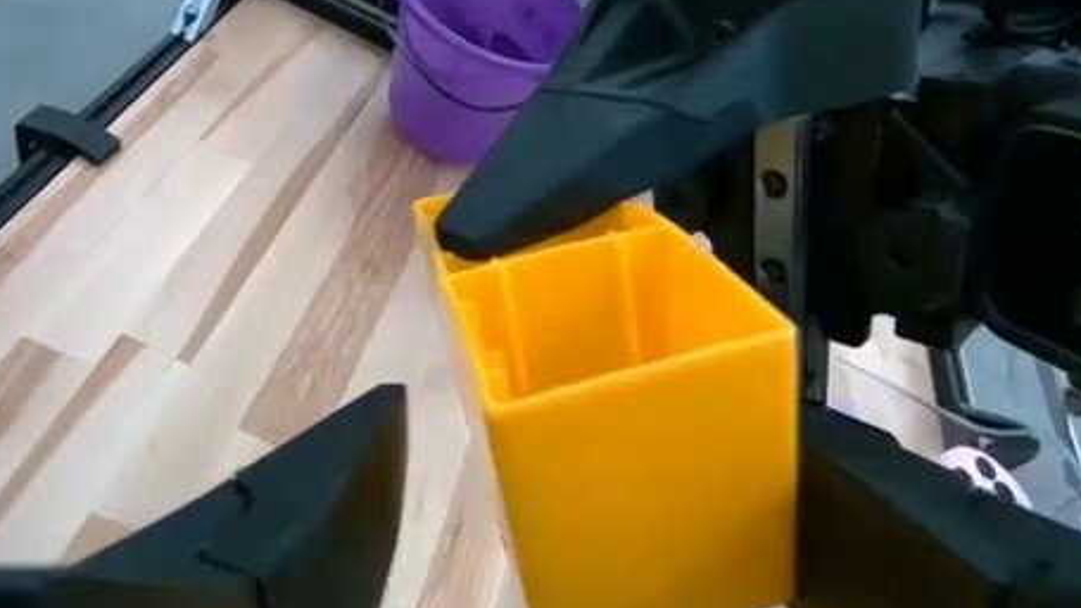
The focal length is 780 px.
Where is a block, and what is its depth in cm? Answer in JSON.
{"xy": [635, 426], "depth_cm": 7.9}
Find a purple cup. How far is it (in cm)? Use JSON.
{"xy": [485, 22], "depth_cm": 66.5}
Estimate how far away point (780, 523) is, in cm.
8.7
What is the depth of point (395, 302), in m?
0.55
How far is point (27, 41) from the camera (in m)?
1.68
